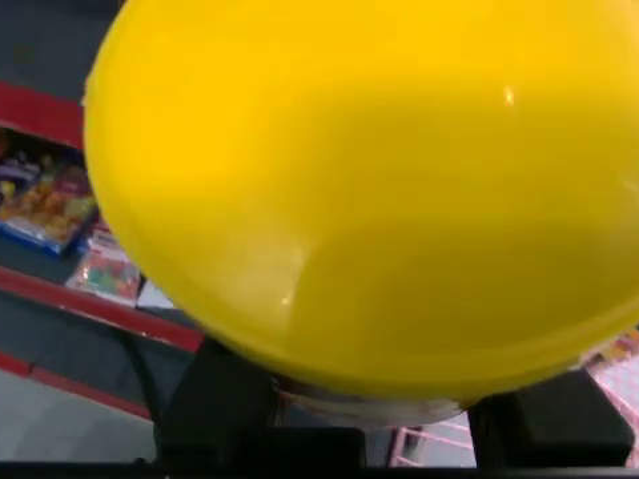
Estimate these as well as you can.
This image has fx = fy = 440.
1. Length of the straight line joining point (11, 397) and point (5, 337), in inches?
about 5.6 inches
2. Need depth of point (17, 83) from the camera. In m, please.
about 0.414 meters
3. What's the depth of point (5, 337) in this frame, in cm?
about 109.1 centimeters
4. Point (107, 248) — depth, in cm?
about 76.3 centimeters
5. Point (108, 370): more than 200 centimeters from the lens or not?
no
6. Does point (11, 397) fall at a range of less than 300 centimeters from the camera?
yes
